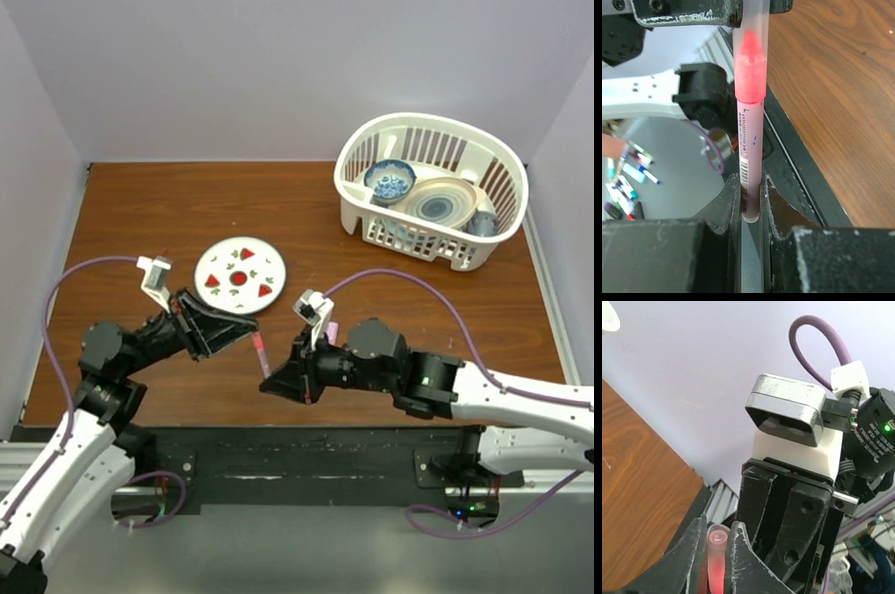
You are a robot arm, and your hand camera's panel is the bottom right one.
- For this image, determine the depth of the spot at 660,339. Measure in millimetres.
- 787 mm
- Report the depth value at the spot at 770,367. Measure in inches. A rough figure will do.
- 30 in
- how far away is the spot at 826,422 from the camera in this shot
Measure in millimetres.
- 199 mm
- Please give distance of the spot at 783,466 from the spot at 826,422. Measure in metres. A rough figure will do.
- 0.04 m
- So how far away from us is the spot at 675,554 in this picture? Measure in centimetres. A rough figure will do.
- 10 cm
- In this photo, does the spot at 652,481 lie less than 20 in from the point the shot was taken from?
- no
